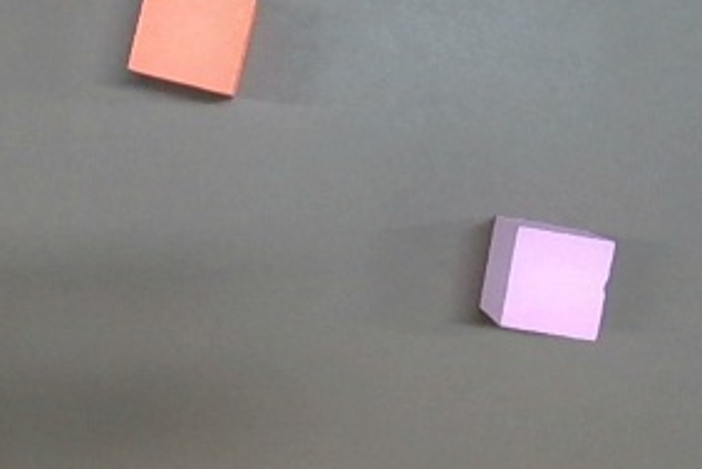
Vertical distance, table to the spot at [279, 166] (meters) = 0.000
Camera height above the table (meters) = 0.620
